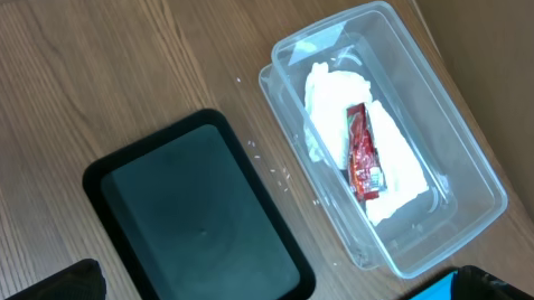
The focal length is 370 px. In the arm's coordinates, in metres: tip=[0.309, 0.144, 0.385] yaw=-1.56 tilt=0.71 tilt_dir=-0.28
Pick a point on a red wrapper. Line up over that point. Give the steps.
Red wrapper: at (366, 179)
Spot straight below the gripper: (205, 242)
Gap right in the image ≈ 0.210 m
Gap up in the image ≈ 0.085 m
Image right, in the arm's axes = (cos(yaw), sin(yaw)) = (cos(-1.56), sin(-1.56)) = (0.011, -1.000)
Image up, in the arm's axes = (-sin(yaw), cos(yaw)) = (1.000, 0.011)
Move = gap right · image right + gap up · image up = 0.210 · (0.011, -1.000) + 0.085 · (1.000, 0.011) = (0.087, -0.209) m
Goal = tip + move = (0.309, 0.144) + (0.087, -0.209) = (0.396, -0.065) m
Distance to move = √(0.087² + (-0.209)²) = 0.226 m
Lined up to begin with (within 0.02 m)? 0.226 ≥ 0.02, so no
